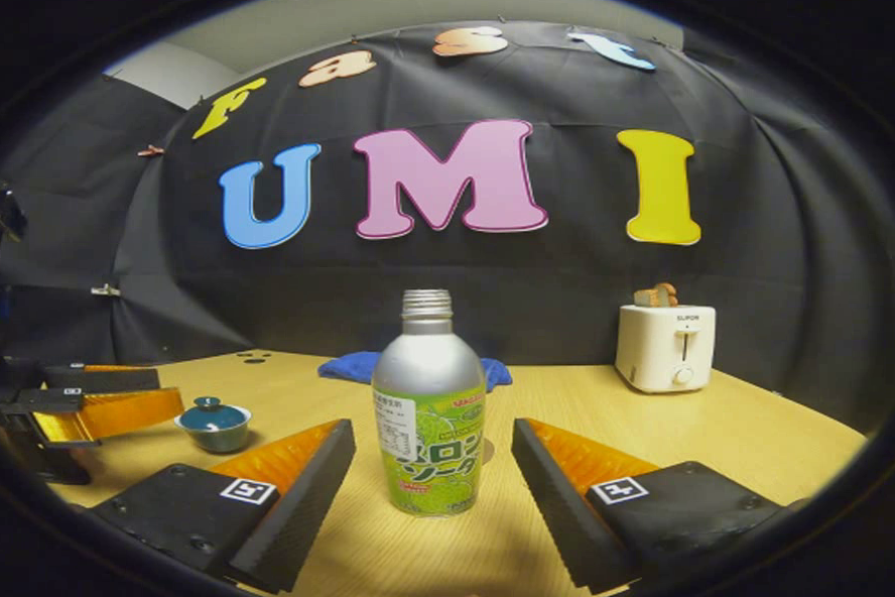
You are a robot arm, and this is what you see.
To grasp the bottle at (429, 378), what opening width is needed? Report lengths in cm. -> 6.7 cm.
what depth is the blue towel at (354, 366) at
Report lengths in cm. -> 61.4 cm.
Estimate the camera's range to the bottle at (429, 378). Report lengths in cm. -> 17.8 cm.
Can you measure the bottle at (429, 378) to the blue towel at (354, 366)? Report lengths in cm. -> 47.1 cm.
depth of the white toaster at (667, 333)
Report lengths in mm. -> 383 mm.
